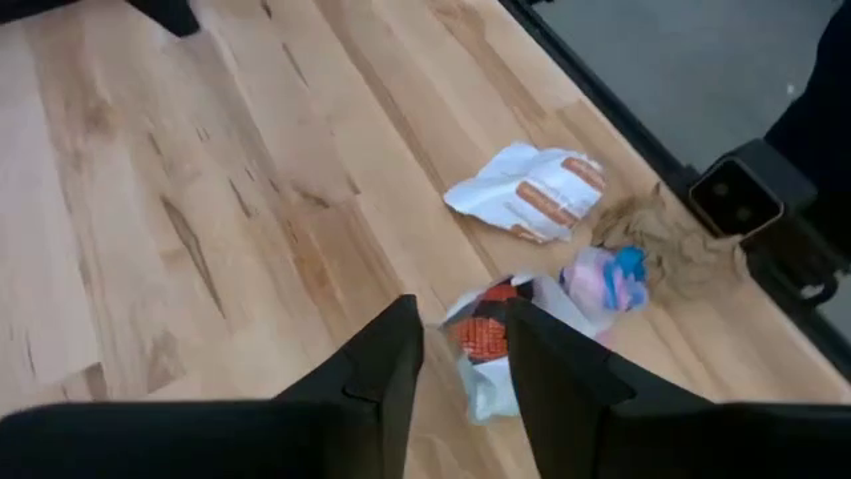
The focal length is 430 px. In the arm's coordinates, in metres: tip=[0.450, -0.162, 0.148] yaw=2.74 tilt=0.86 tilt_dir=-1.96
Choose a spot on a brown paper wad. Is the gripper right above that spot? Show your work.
Brown paper wad: pixel (672, 246)
Spot straight below the gripper: (452, 406)
Error right in the image ≈ 0.123 m
Error up in the image ≈ 0.078 m
Image right, in the arm's axes = (cos(yaw), sin(yaw)) = (cos(2.74), sin(2.74)) = (-0.920, 0.391)
Image up, in the arm's axes = (-sin(yaw), cos(yaw)) = (-0.391, -0.920)
Move = error right × image right + error up × image up = 0.123 × (-0.920, 0.391) + 0.078 × (-0.391, -0.920) = (-0.144, -0.024) m
Target = tip + move = (0.450, -0.162) + (-0.144, -0.024) = (0.306, -0.186) m
Distance to move = √((-0.144)² + (-0.024)²) = 0.146 m
Lined up (within 0.02 m)? 0.146 ≥ 0.02, so no
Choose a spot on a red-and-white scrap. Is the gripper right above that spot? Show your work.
Red-and-white scrap: pixel (486, 338)
Spot straight below the gripper: (452, 406)
Error right in the image ≈ 0.016 m
Error up in the image ≈ 0.025 m
Image right, in the arm's axes = (cos(yaw), sin(yaw)) = (cos(2.74), sin(2.74)) = (-0.920, 0.391)
Image up, in the arm's axes = (-sin(yaw), cos(yaw)) = (-0.391, -0.920)
Move = error right × image right + error up × image up = 0.016 × (-0.920, 0.391) + 0.025 × (-0.391, -0.920) = (-0.024, -0.017) m
Target = tip + move = (0.450, -0.162) + (-0.024, -0.017) = (0.426, -0.179) m
Distance to move = √((-0.024)² + (-0.017)²) = 0.029 m
Lined up (within 0.02 m)? 0.029 ≥ 0.02, so no
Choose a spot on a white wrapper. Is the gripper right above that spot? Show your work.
White wrapper: pixel (527, 193)
Spot straight below the gripper: (452, 406)
Error right in the image ≈ 0.048 m
Error up in the image ≈ 0.118 m
Image right, in the arm's axes = (cos(yaw), sin(yaw)) = (cos(2.74), sin(2.74)) = (-0.920, 0.391)
Image up, in the arm's axes = (-sin(yaw), cos(yaw)) = (-0.391, -0.920)
Move = error right × image right + error up × image up = 0.048 × (-0.920, 0.391) + 0.118 × (-0.391, -0.920) = (-0.090, -0.090) m
Target = tip + move = (0.450, -0.162) + (-0.090, -0.090) = (0.360, -0.252) m
Distance to move = √((-0.090)² + (-0.090)²) = 0.127 m
Lined up (within 0.02 m)? 0.127 ≥ 0.02, so no
